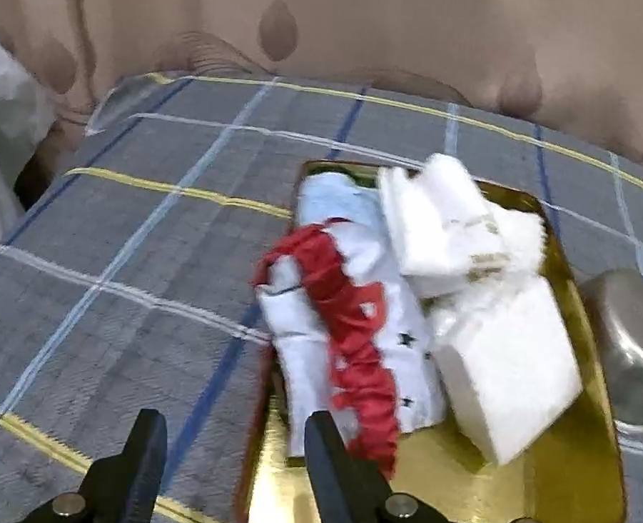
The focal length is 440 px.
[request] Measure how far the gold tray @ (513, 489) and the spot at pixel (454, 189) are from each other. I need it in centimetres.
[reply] 16.9 cm
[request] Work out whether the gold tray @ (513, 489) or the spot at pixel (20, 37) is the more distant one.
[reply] the spot at pixel (20, 37)
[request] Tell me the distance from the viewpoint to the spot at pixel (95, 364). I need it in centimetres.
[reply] 21.8 cm
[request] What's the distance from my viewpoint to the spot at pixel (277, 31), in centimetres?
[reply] 47.2 cm
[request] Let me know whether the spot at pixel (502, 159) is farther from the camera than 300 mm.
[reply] yes
